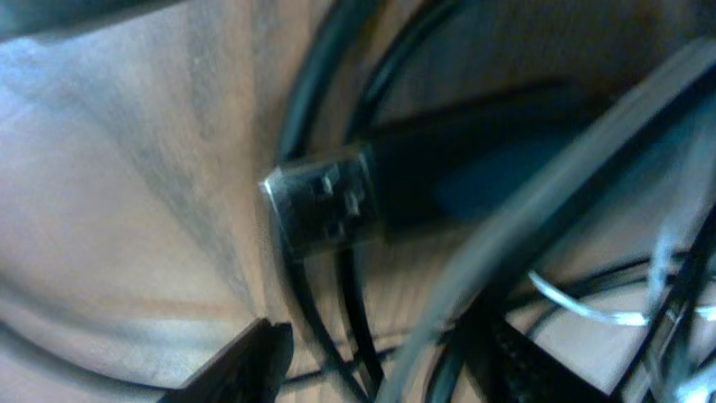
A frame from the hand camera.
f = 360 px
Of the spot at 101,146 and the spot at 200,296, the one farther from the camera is the spot at 200,296.
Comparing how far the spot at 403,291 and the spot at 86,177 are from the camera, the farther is the spot at 403,291.
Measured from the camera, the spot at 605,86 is 0.081 m away.
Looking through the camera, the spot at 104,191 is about 0.069 m away.
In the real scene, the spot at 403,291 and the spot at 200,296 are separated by 0.062 m, point to point.
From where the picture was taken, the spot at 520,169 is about 0.094 m away.
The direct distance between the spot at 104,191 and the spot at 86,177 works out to 0.004 m.
